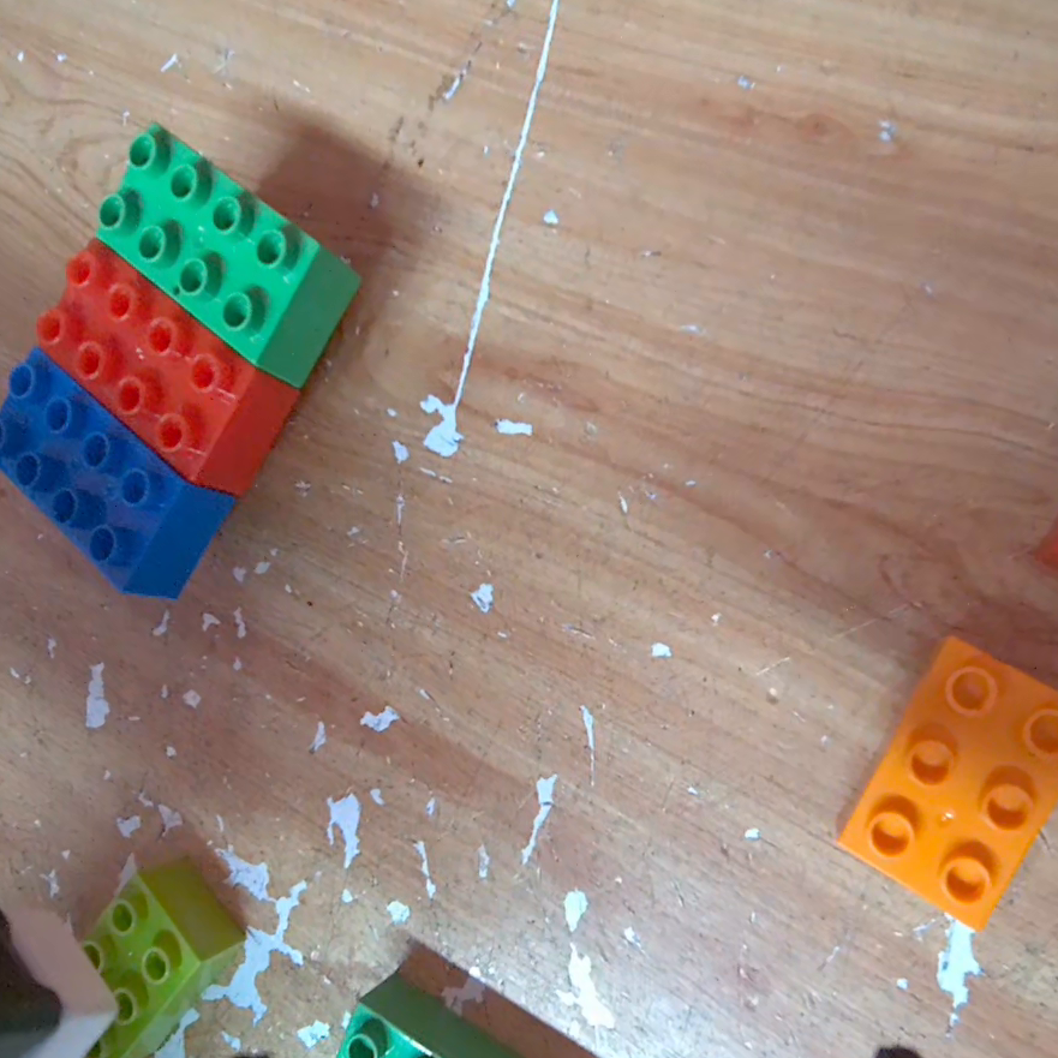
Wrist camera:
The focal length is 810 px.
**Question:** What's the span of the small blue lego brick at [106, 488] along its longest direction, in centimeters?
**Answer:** Around 6.9 centimeters, longest side.

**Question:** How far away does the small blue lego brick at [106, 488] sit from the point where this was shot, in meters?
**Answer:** Roughly 0.211 meters.

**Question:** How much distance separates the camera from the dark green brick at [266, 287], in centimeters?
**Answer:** The camera is 19.8 centimeters from the dark green brick at [266, 287].

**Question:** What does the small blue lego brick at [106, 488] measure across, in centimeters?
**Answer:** Best guess: 2.9 centimeters.

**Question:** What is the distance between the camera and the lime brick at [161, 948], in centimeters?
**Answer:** Looks like 22.5 centimeters.

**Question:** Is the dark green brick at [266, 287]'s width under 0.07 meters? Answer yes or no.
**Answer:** Yes.

